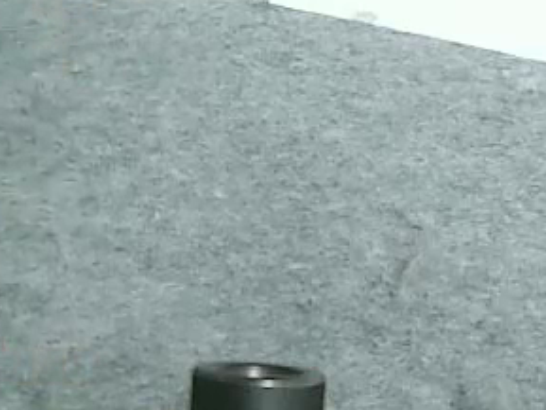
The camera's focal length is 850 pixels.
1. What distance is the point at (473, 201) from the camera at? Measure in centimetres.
roughly 33.3 centimetres
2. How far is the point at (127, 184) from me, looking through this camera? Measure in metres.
roughly 0.339 metres
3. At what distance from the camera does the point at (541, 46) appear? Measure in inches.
roughly 16.9 inches
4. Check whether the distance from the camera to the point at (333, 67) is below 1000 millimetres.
yes
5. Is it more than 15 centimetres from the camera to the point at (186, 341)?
yes
